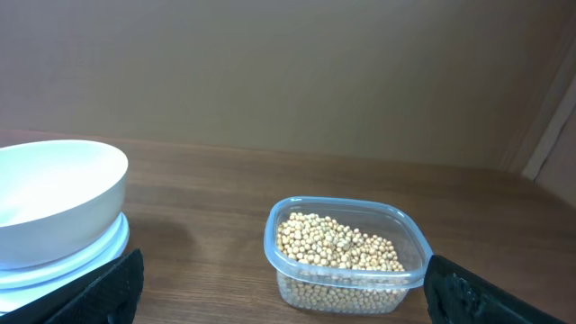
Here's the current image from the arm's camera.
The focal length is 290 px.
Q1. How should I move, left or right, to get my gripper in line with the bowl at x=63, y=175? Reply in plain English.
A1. Left, as far as I can tell.

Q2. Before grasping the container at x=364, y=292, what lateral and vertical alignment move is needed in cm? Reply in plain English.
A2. Approximately 7.1 cm to the right and 14.3 cm down.

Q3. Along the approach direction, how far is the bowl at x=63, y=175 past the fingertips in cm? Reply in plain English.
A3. Estimated 24.0 cm.

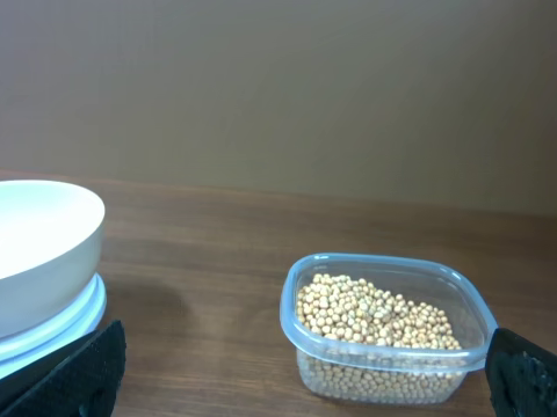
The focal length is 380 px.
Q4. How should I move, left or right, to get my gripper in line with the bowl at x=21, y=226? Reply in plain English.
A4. Left, as far as I can tell.

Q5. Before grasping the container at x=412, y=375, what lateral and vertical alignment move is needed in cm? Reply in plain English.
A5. Approximately 7.2 cm to the right and 14.3 cm down.

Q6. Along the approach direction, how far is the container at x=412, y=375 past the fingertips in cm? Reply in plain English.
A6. Estimated 11.6 cm.

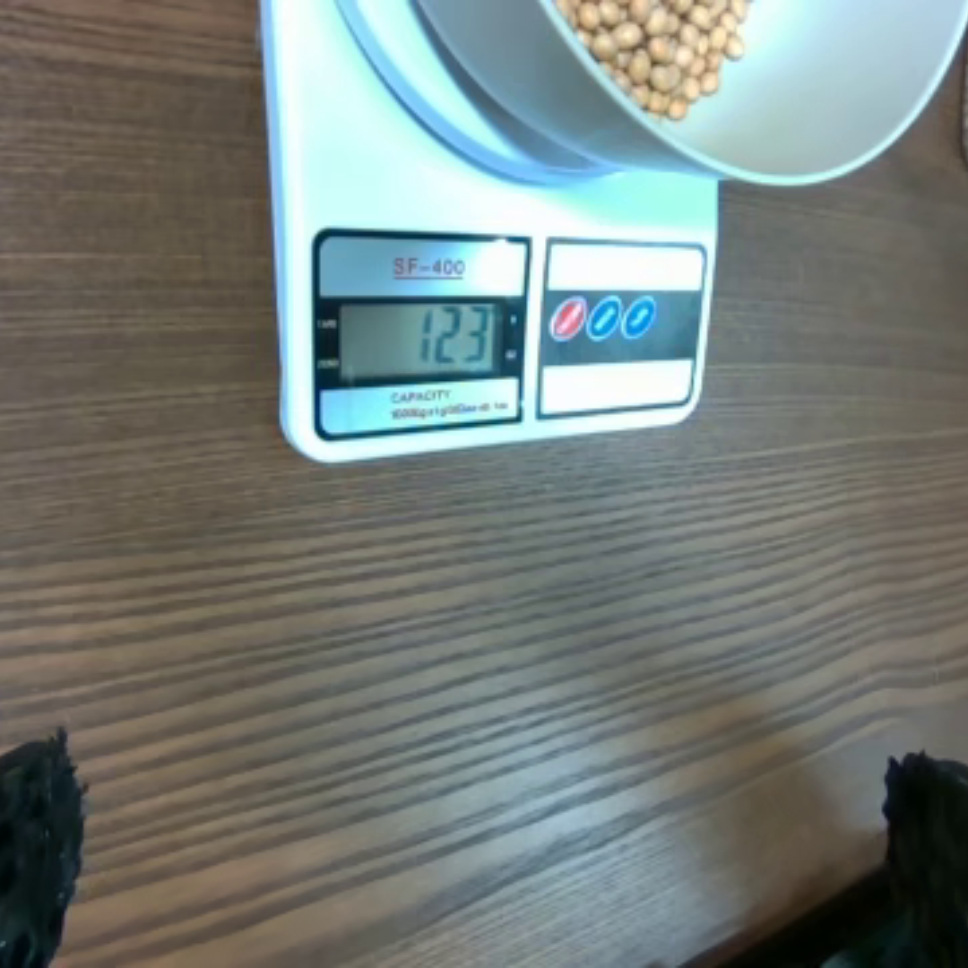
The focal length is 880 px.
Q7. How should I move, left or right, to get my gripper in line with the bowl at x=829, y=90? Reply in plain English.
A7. Right, as far as I can tell.

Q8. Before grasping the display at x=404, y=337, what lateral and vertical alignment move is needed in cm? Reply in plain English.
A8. Approximately 2.7 cm to the left and 0.3 cm up.

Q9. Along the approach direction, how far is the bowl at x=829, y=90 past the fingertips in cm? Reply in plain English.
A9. Estimated 18.7 cm.

